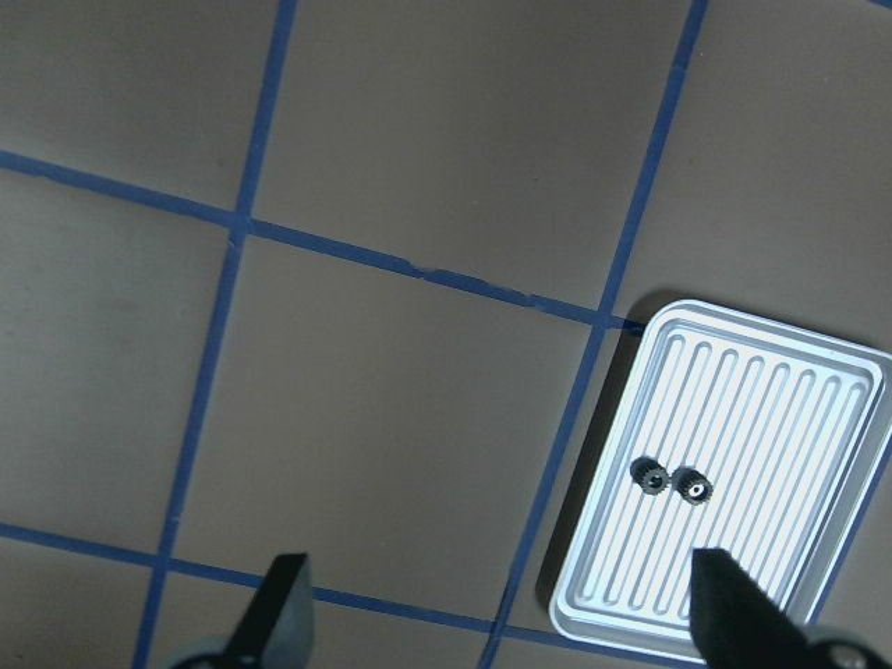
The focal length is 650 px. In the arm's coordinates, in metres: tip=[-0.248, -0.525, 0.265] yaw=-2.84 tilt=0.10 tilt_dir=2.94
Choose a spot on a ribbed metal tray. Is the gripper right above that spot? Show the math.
Ribbed metal tray: at (772, 407)
Going straight down, the gripper lands at: (431, 358)
Offset right in the image: about 0.237 m
Offset up in the image: about -0.044 m
Image right, in the arm's axes = (cos(yaw), sin(yaw)) = (cos(-2.84), sin(-2.84)) = (-0.955, -0.297)
Image up, in the arm's axes = (-sin(yaw), cos(yaw)) = (0.297, -0.955)
Move = offset right * image right + offset up * image up = 0.237 * (-0.955, -0.297) + (-0.044) * (0.297, -0.955) = (-0.239, -0.028) m
Target = tip + move = (-0.248, -0.525) + (-0.239, -0.028) = (-0.487, -0.553) m
Length of the move = sqrt((-0.239)^2 + (-0.028)^2) = 0.241 m
Lined up (within 0.02 m)? 0.241 >= 0.02, so no
